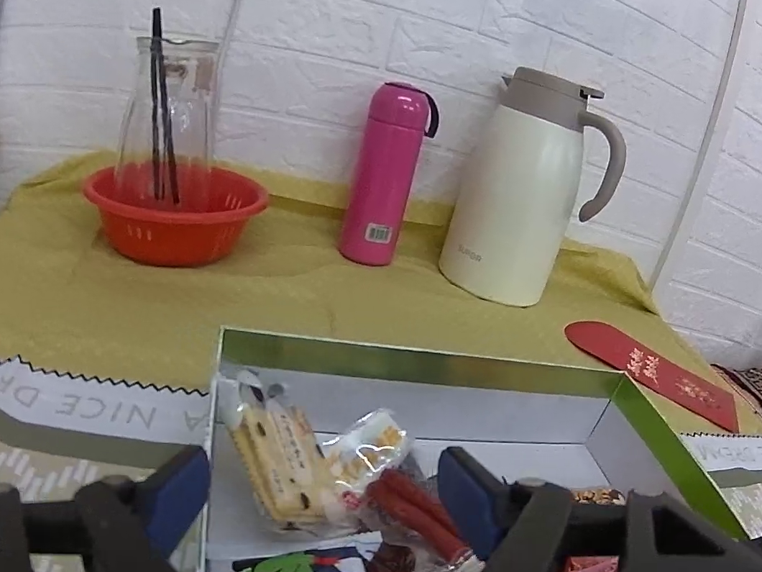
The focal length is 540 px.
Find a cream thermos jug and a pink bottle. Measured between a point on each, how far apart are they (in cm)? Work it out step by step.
Cream thermos jug: at (523, 173), depth: about 52.2 cm
Pink bottle: at (399, 109), depth: about 51.5 cm
Offset across the image: about 14.6 cm
Depth offset = 52.2 - 51.5 = 0.7 cm
Distance = sqrt(offset across the image^2 + depth offset^2) = sqrt(14.6^2 + 0.7^2) = 14.6 cm
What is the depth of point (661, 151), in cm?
62.4
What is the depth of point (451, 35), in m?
0.541
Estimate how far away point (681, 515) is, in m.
0.078
